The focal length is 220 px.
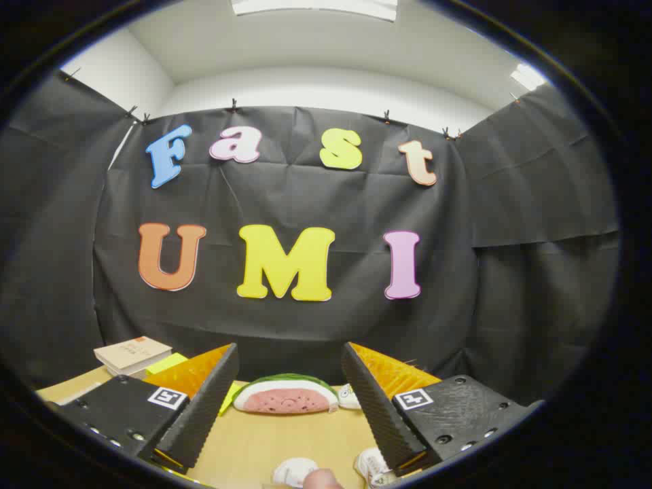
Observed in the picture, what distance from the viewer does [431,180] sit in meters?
0.96

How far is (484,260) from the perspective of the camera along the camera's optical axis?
34.52 inches

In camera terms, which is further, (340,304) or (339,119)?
(339,119)

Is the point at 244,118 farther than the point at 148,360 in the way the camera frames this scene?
Yes

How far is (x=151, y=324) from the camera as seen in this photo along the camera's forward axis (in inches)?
25.71

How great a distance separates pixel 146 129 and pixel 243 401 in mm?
1584

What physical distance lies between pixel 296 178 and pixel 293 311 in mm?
605

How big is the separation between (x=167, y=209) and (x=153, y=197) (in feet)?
0.40

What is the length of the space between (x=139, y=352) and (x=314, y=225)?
883 mm

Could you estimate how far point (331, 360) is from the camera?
76.5cm

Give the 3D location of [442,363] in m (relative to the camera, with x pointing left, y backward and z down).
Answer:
(-0.624, -0.830, 0.680)

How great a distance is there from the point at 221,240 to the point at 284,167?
43.4cm

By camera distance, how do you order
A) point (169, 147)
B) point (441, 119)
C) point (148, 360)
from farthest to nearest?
point (441, 119) > point (169, 147) > point (148, 360)

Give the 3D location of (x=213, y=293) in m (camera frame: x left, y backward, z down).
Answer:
(0.424, -0.738, 0.214)

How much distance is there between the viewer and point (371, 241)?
2.877ft

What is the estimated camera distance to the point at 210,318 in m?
0.72

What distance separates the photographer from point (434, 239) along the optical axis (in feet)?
3.00

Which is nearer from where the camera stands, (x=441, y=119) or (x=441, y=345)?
(x=441, y=345)

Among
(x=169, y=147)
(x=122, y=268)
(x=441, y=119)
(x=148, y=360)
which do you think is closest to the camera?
(x=148, y=360)

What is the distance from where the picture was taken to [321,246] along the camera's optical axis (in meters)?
0.84

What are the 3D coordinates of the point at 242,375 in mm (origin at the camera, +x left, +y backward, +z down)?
(320, -686, 612)

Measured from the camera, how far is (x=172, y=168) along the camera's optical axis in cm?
77.4

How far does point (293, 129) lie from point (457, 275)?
1.11m
